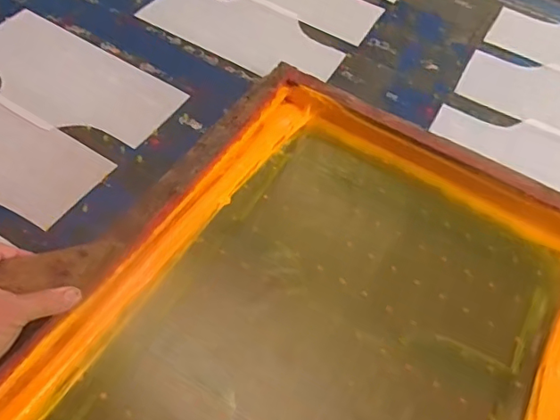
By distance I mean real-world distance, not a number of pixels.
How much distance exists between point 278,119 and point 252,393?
0.371 m

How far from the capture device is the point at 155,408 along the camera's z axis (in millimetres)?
504

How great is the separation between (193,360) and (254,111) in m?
0.334

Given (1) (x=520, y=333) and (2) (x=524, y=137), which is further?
(2) (x=524, y=137)

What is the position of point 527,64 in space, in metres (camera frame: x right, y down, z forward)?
(0.408, -0.242, 0.870)

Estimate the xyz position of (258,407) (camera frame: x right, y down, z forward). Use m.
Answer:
(-0.022, 0.189, 0.516)

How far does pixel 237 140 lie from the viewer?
2.276ft

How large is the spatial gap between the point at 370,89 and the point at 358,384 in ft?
1.465

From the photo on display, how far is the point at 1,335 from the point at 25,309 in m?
0.028

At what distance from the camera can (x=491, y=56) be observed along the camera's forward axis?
2.834 ft

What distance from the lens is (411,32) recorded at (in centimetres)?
88.7

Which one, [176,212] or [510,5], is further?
[510,5]

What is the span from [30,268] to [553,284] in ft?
1.886

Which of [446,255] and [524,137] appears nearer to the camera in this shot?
[446,255]

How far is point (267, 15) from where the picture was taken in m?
0.862

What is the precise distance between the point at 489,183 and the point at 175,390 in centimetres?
45.8

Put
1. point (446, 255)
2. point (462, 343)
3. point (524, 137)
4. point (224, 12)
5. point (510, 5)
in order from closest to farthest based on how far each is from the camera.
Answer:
1. point (462, 343)
2. point (446, 255)
3. point (524, 137)
4. point (224, 12)
5. point (510, 5)

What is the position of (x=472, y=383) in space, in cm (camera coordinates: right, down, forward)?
(19.6, 17.7, 55.8)

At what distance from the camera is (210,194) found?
25.16 inches

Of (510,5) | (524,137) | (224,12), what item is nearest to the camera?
(524,137)

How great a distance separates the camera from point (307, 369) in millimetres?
540

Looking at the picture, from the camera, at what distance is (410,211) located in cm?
67.0

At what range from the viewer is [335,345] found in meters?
0.556
